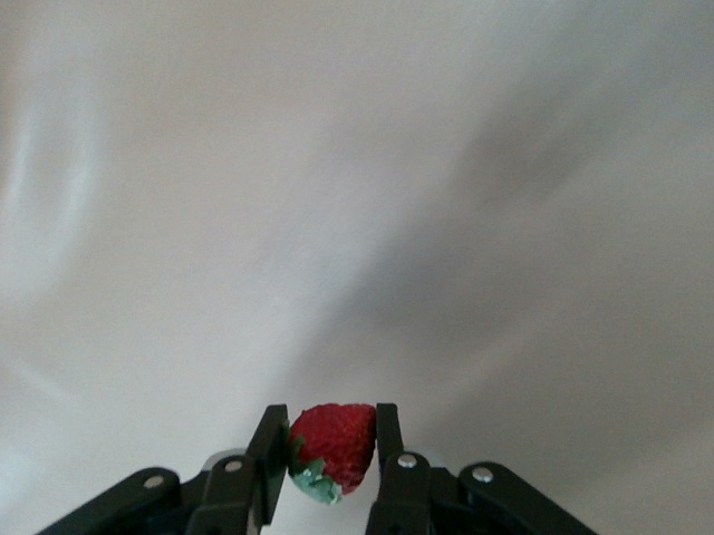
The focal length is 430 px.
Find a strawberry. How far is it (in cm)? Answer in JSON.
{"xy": [333, 446], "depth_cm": 13.4}
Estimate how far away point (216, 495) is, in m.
0.10
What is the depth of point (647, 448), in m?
0.28
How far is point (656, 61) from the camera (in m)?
0.19
